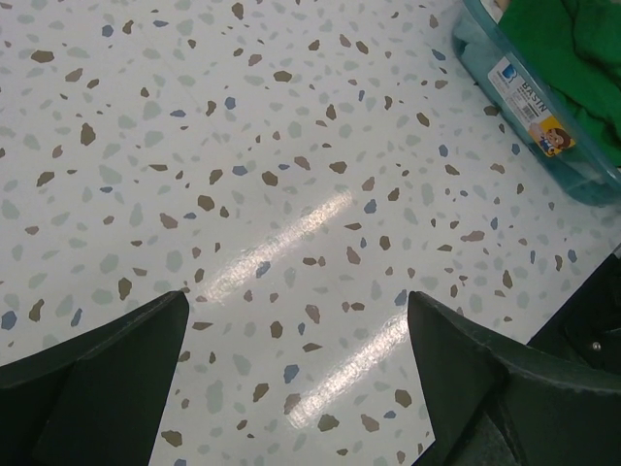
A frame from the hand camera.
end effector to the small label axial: 30.5 centimeters
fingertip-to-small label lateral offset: right by 25.0 centimeters
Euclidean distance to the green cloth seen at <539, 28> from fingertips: 44.7 centimeters
